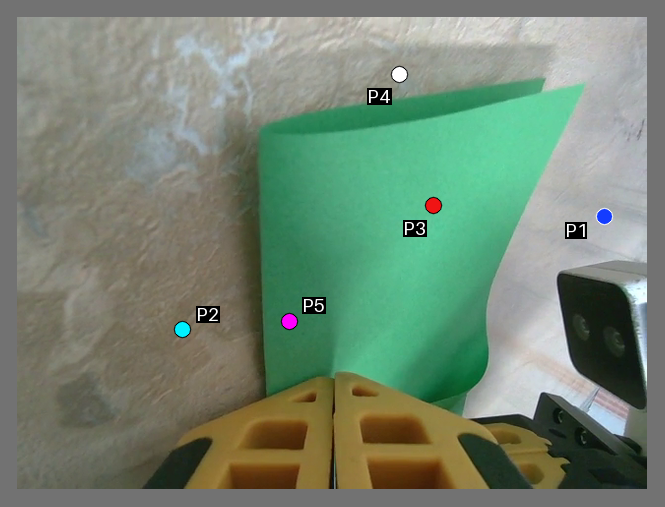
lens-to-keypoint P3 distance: 9.0 centimetres.
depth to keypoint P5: 7.6 centimetres.
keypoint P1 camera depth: 21.4 centimetres.
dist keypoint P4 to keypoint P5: 5.2 centimetres.
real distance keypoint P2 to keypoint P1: 23.7 centimetres.
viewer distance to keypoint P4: 7.3 centimetres.
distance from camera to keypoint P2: 6.4 centimetres.
